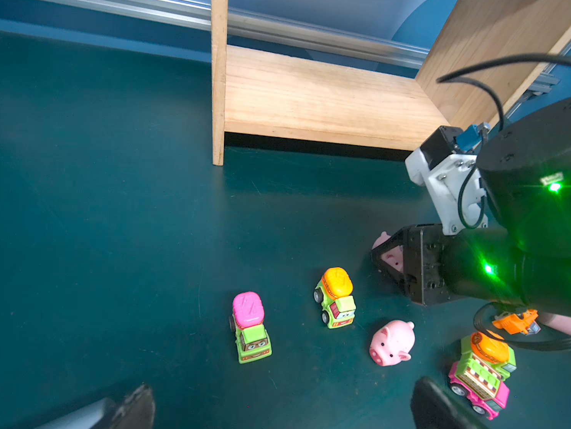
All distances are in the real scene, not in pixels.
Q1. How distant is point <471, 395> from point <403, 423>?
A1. about 7.4 cm

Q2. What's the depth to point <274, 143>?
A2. about 42.0 cm

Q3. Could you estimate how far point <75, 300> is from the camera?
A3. about 21.6 cm

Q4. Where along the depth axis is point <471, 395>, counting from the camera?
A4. about 22.9 cm

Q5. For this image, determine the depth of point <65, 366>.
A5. about 18.6 cm

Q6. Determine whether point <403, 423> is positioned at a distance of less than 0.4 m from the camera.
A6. yes

